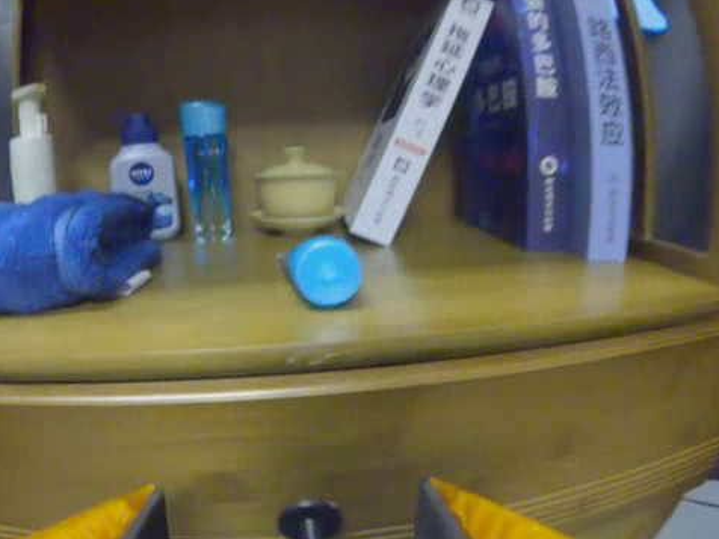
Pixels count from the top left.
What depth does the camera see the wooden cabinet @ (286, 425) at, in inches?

6.3 inches

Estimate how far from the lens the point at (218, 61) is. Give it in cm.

47.0 centimeters

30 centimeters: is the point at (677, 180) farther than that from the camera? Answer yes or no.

yes

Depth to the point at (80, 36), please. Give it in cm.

42.5 centimeters

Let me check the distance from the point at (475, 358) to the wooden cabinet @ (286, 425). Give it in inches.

3.3 inches

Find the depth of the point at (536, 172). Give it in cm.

33.9 centimeters

